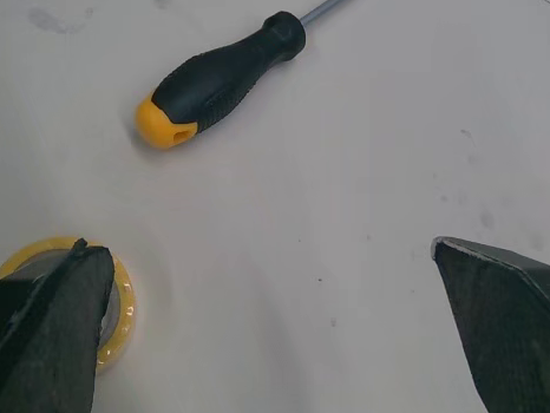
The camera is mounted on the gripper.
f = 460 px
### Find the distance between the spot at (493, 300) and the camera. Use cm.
8.0 cm

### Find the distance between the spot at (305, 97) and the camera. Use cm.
21.6 cm

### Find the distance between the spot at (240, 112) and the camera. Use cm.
20.6 cm

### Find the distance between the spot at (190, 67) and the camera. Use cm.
18.0 cm

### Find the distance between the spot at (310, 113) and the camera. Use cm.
21.4 cm

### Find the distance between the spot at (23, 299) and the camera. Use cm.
6.4 cm

